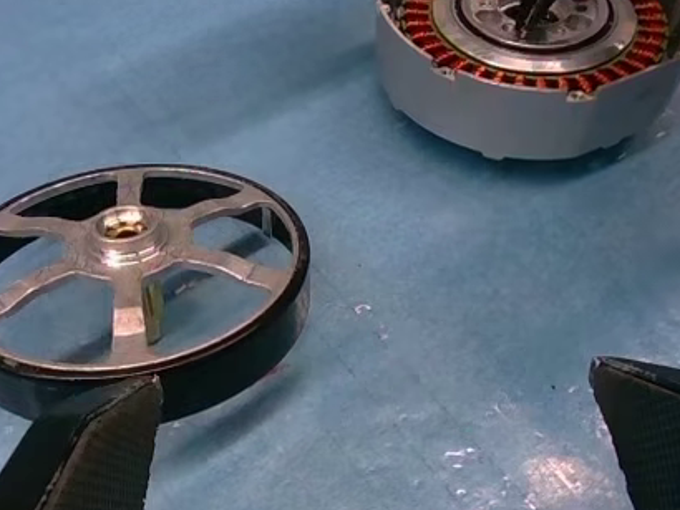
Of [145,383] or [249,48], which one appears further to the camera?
[249,48]

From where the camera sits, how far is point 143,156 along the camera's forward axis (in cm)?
20.9

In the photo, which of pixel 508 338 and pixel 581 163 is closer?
pixel 508 338

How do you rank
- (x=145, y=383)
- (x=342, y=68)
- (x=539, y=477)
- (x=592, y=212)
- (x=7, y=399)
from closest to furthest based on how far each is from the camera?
(x=145, y=383)
(x=7, y=399)
(x=539, y=477)
(x=592, y=212)
(x=342, y=68)

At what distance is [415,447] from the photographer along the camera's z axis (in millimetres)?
155

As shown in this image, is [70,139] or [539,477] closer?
[539,477]

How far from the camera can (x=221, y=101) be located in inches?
8.79

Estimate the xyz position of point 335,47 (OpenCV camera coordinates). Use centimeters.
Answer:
(-0.2, -7.4, 23.9)

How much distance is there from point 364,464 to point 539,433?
0.044m

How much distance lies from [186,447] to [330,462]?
0.112 ft

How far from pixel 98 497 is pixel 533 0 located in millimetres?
177

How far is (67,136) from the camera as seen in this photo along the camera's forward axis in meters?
0.213

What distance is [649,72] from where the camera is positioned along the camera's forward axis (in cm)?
18.1

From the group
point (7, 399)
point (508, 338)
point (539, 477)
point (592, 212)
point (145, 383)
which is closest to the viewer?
point (145, 383)

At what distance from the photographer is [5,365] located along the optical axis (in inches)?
4.62

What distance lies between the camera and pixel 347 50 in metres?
0.238

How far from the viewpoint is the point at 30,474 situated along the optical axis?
6.8cm

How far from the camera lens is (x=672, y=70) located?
7.29 inches

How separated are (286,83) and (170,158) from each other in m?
0.049

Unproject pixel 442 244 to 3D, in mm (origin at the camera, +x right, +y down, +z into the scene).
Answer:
(29, -3, 191)

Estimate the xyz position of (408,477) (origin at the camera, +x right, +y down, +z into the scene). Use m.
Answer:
(0.016, 0.053, 0.151)

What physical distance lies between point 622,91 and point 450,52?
49 mm

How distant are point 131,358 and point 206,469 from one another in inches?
1.66
